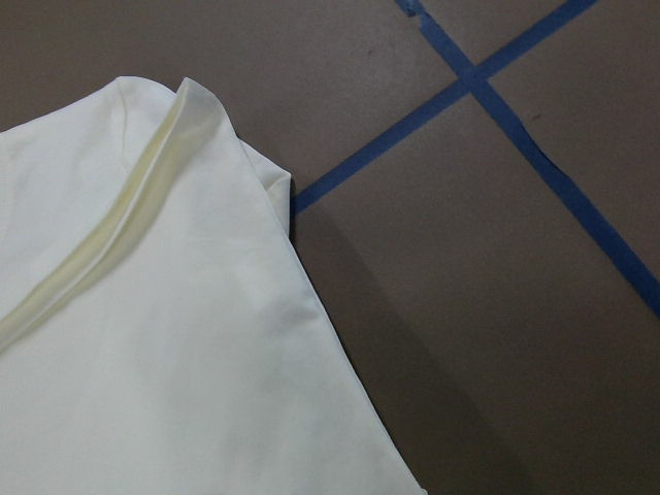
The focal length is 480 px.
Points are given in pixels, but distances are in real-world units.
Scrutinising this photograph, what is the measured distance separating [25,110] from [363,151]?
268mm

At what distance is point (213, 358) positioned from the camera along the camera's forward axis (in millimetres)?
258

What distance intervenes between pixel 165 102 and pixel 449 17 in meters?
0.18

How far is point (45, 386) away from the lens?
0.30 m

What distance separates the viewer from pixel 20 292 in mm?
321

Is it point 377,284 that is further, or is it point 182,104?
point 182,104

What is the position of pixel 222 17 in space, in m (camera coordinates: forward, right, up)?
(0.315, -0.072, 0.151)

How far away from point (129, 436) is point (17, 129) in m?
0.24

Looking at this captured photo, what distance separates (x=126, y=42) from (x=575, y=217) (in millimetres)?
312

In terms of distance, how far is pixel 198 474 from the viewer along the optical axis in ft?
0.82

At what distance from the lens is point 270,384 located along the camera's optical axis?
0.807 ft

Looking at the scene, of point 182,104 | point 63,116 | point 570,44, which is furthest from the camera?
point 63,116

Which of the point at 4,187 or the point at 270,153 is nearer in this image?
the point at 270,153

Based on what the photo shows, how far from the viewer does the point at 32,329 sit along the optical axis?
31.0cm

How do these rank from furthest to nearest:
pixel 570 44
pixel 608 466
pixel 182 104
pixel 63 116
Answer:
pixel 63 116, pixel 182 104, pixel 570 44, pixel 608 466

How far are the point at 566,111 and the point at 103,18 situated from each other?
0.32 m

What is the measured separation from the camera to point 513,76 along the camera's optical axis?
9.70 inches

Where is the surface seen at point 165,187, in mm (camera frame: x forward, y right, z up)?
(285, -99, 35)

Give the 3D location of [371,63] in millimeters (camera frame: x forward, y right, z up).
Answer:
(273, 23, 105)

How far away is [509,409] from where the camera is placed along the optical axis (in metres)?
0.22

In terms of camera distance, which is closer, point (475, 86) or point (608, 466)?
point (608, 466)

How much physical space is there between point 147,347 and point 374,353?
0.13 m

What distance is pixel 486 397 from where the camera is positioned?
0.22 metres
